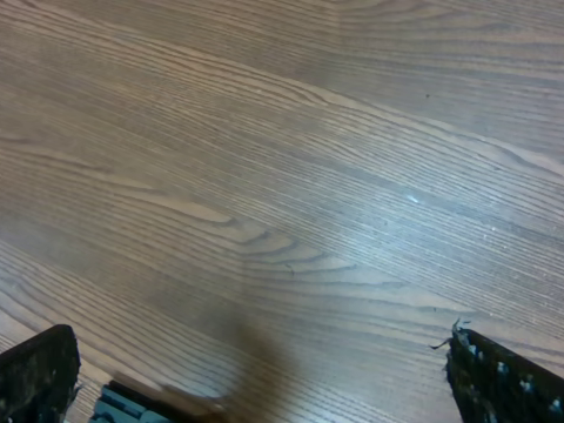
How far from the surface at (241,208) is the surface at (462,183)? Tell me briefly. Just about 221 mm.
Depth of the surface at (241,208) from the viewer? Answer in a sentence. That's 400 mm.
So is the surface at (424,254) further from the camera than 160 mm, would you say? Yes.
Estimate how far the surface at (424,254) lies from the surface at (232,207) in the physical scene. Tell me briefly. Approximately 198 mm.
